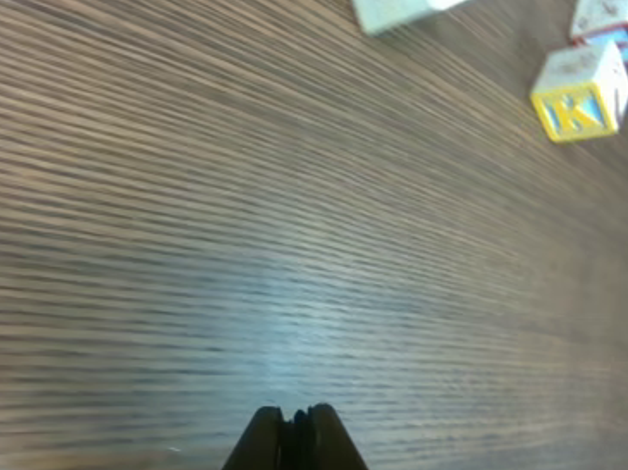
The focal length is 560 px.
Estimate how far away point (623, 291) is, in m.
0.324
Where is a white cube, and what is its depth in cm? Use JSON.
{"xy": [616, 16], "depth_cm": 25.8}
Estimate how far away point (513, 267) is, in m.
0.240
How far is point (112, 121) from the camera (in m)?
0.124
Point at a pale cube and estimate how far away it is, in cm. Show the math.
Position in the image: (582, 90)
Edges: (573, 47), (588, 137)
Size in the image = √((588 - 573)² + (137 - 47)²) = 91 px
Real size ≈ 4.1 cm
Depth = focal length × real size / size in the image = 560 × 4.1 / 91 = 25.2 cm
